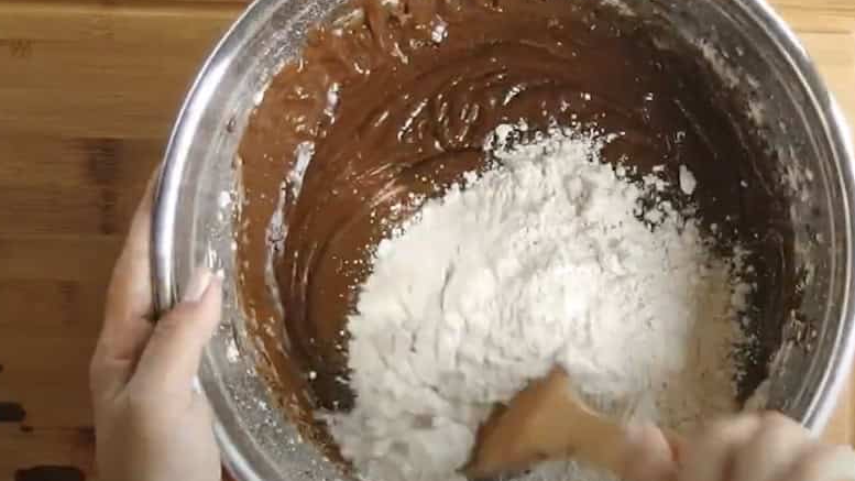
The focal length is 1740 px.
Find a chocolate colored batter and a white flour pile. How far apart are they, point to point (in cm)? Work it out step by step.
Chocolate colored batter: at (436, 132), depth ~ 76.7 cm
White flour pile: at (532, 318), depth ~ 73.6 cm
Difference across the image ~ 9.1 cm
Depth difference = 76.7 - 73.6 = 3.1 cm
Distance = sqrt(difference across the image**2 + depth difference**2) = sqrt(9.1**2 + 3.1**2) = 9.6 cm
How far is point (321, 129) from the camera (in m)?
0.76
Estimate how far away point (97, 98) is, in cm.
75.2
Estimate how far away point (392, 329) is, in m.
0.75
